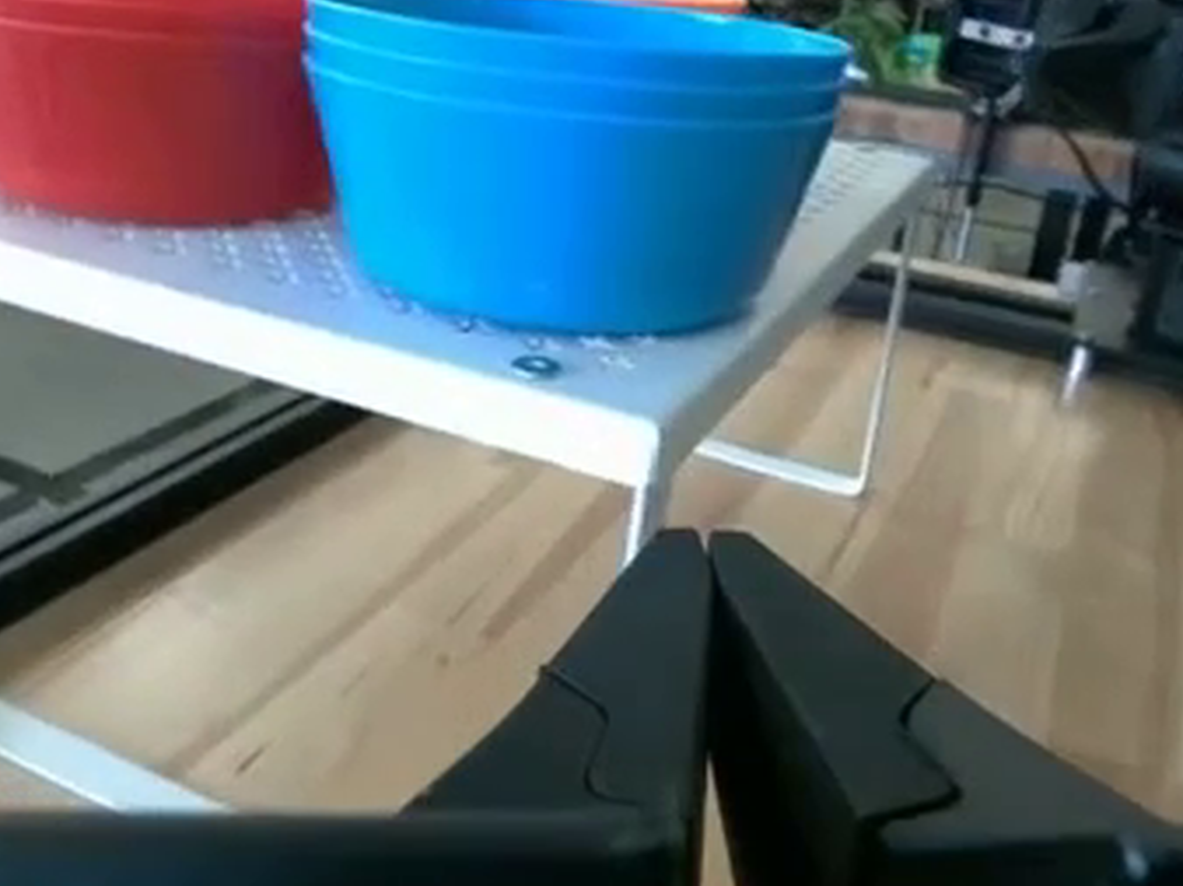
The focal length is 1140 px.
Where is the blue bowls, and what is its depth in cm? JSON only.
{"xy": [579, 141], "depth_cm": 20.8}
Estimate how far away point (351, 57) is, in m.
0.22
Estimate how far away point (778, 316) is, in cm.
27.5
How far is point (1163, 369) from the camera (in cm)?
68.8
